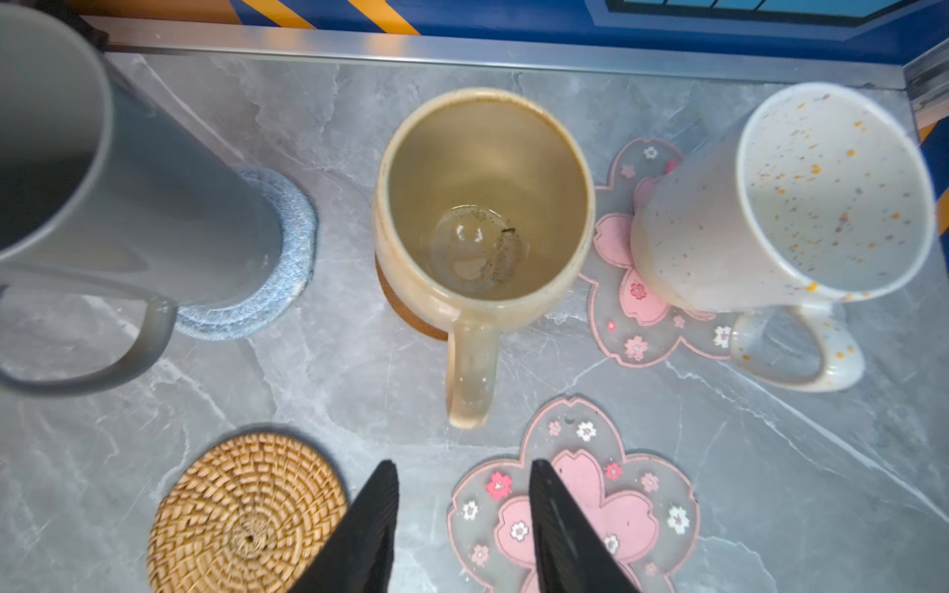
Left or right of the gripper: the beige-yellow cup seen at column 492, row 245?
right

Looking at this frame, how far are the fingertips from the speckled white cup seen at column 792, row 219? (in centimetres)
23.0 centimetres

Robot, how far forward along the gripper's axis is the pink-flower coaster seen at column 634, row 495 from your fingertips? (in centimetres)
7.1 centimetres

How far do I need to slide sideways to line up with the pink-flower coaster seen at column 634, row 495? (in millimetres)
right 105 millimetres

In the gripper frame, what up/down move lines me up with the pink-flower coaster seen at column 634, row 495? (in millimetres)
down 112 millimetres

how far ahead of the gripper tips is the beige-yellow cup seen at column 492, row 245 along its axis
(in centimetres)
14.1 centimetres

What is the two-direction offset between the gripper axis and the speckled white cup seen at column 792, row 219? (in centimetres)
right 18.8 centimetres, up 3.6 centimetres

